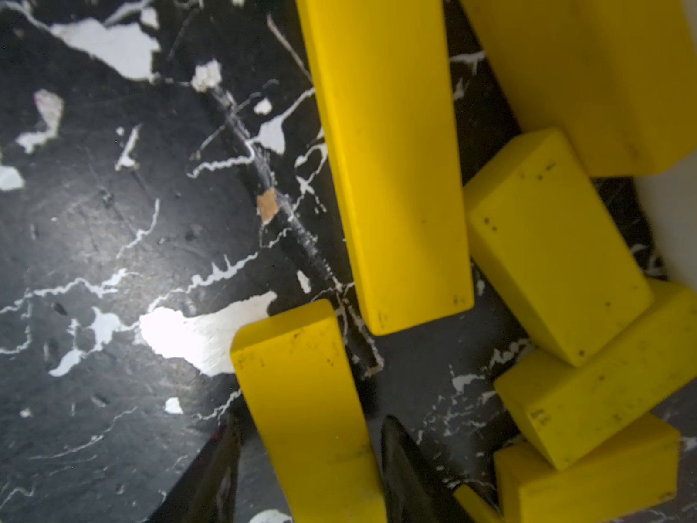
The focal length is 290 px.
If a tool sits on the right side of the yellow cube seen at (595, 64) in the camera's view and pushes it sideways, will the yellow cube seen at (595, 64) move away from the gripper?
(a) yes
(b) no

b

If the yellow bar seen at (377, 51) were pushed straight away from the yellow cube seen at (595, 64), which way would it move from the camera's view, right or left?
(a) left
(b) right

a

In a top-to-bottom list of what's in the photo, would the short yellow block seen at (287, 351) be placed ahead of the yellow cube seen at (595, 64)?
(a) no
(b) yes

a

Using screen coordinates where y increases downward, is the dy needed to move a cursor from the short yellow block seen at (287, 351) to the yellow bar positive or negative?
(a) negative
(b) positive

a

